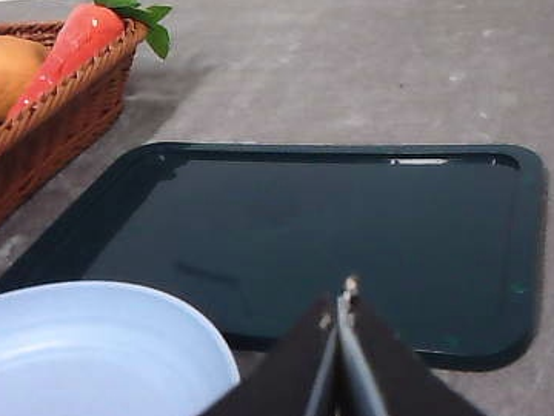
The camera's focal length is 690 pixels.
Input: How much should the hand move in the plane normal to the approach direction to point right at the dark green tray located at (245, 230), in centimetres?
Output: Move 5.0 centimetres to the left and 8.8 centimetres down.
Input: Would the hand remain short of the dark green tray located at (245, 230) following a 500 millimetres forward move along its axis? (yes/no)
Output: no
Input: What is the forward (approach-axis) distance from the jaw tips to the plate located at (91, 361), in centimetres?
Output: 15.7 centimetres from the fingertips.
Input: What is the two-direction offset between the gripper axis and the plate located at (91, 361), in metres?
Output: Aligning the claw with the plate located at (91, 361) in the gripper's own frame takes 0.111 metres to the left and 0.117 metres down.
